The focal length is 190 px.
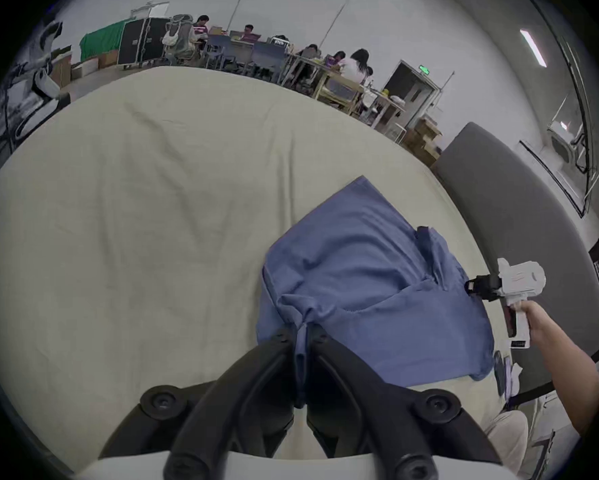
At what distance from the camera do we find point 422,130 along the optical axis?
4.253 metres

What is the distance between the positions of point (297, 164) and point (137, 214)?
0.987 ft

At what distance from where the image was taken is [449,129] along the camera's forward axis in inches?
175.61

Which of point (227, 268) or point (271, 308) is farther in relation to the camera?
point (227, 268)

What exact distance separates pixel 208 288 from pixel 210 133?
0.325 m

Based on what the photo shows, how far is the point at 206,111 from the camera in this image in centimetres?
38.6

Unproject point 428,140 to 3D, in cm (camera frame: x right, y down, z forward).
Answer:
(359.0, -282.2, 412.1)

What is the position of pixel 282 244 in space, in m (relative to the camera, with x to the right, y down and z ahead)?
(-0.020, 0.005, 0.225)

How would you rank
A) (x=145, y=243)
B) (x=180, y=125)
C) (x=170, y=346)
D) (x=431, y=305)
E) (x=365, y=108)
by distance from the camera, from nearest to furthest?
(x=170, y=346), (x=145, y=243), (x=431, y=305), (x=180, y=125), (x=365, y=108)

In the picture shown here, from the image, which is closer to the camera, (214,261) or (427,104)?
(214,261)

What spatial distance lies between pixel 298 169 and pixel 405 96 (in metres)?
7.137

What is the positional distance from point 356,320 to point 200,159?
32.6cm

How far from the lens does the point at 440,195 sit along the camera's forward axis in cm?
78.0

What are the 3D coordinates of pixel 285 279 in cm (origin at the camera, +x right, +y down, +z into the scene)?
(-1.3, 3.7, 17.3)

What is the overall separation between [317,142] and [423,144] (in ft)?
17.324

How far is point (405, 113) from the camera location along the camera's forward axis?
4.805 metres

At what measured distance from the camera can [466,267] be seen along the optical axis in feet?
1.544

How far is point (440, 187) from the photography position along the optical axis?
0.907 meters

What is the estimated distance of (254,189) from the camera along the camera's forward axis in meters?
0.284

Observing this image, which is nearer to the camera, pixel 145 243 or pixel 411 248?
pixel 145 243

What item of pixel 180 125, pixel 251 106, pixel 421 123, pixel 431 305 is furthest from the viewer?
pixel 421 123

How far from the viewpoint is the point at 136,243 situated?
16.7cm

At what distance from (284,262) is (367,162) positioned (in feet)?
1.633
